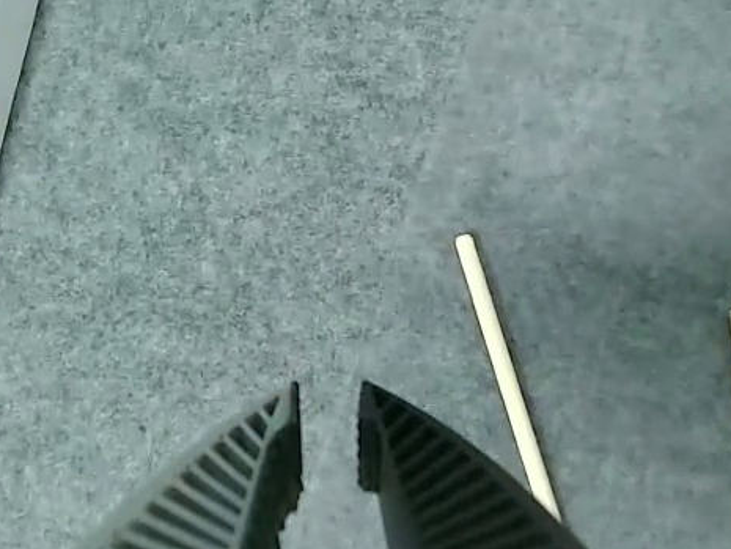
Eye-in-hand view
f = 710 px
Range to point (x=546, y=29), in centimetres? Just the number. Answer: 23
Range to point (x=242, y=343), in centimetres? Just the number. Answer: 24
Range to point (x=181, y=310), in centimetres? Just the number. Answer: 24
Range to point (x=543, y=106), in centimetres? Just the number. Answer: 23
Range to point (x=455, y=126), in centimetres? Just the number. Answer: 23
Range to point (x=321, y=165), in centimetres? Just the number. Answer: 24
